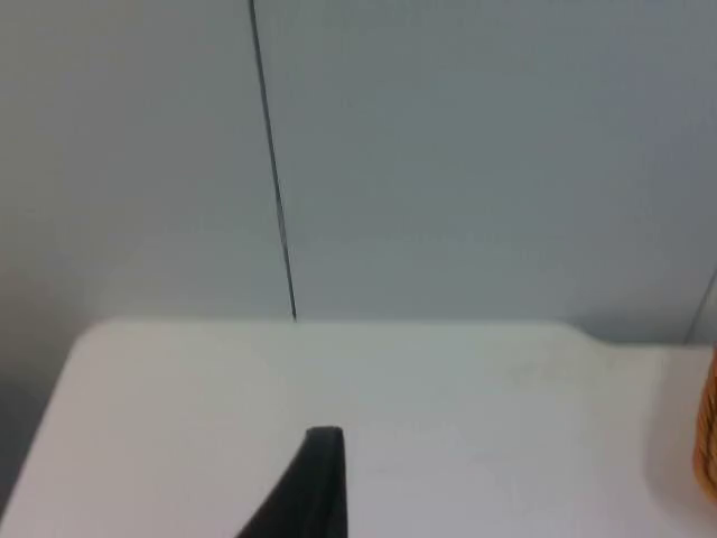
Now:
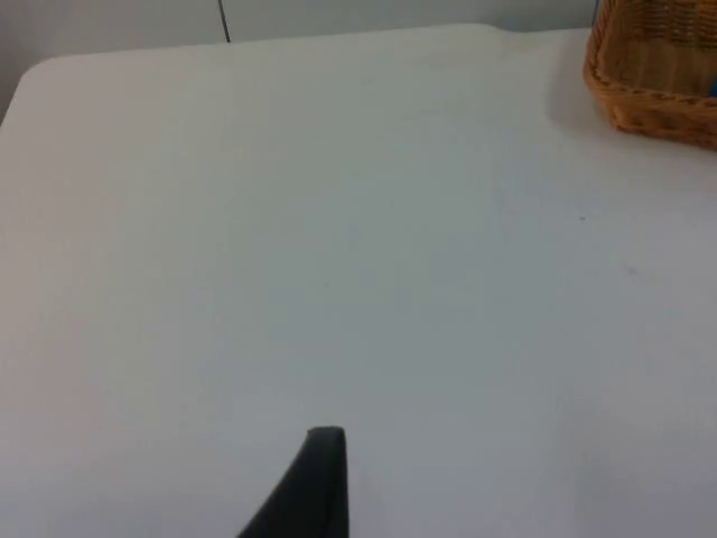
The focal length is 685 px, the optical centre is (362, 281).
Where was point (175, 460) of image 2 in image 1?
out of view
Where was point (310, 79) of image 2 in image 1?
[378, 381]
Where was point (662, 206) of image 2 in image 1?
out of view
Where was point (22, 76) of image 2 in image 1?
[77, 345]
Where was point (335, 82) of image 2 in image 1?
[404, 390]
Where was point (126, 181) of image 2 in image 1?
[166, 517]
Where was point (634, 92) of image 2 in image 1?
out of view
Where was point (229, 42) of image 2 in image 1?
[295, 320]
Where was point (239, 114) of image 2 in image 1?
[297, 427]
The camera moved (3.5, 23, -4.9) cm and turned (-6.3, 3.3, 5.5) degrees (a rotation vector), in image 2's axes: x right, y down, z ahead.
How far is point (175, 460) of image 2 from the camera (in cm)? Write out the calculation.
Match in image 1: out of view, so can't triangulate
Estimated depth ≈ 43.1 cm
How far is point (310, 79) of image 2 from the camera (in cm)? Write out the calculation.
Match in image 1: (378, 381)
Lens distortion: small
Without the rotation = (378, 381) rotated by (6.3, -3.3, -5.5) degrees = (344, 305)
Shift in y = 305 − 79 = 226 px
Pixels from centre = 305 − 281 = 24 px
Depth = (focal length × move down − pixels from centre × move ahead) ÷ shift = (685 × 23 − 24 × (-4.9)) ÷ 226 = (15755 − (-117.6)) ÷ 226 = 15872.6 ÷ 226 = 70.2 cm
